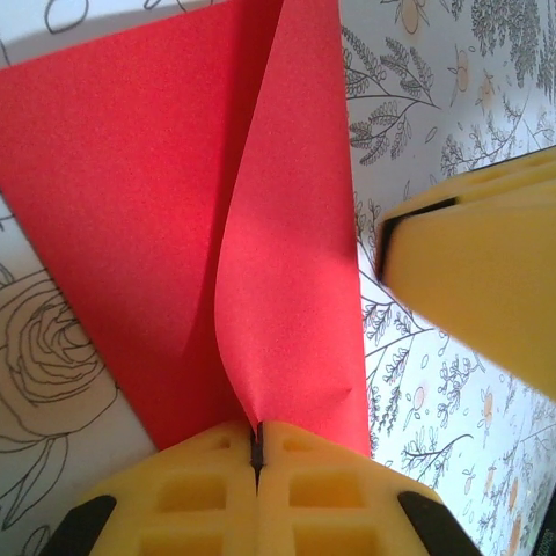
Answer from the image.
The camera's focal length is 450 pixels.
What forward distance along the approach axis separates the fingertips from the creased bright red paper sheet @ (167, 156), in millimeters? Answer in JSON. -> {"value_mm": 8}
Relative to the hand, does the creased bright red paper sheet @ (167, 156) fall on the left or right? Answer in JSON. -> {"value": "left"}
